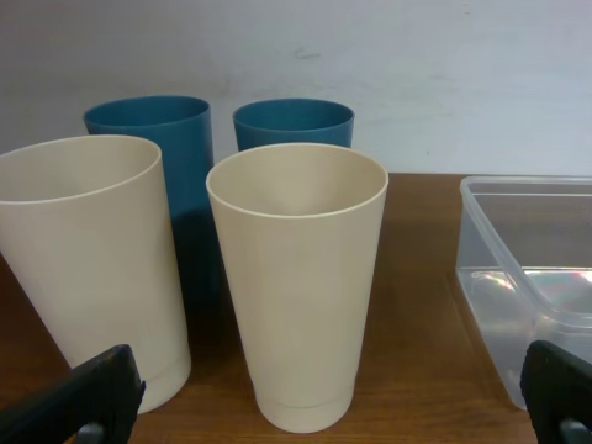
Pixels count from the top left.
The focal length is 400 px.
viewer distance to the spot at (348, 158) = 233 mm
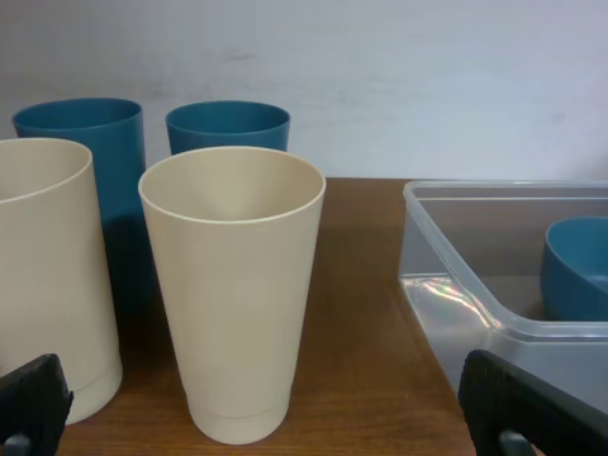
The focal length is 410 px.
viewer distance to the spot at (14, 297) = 194 mm
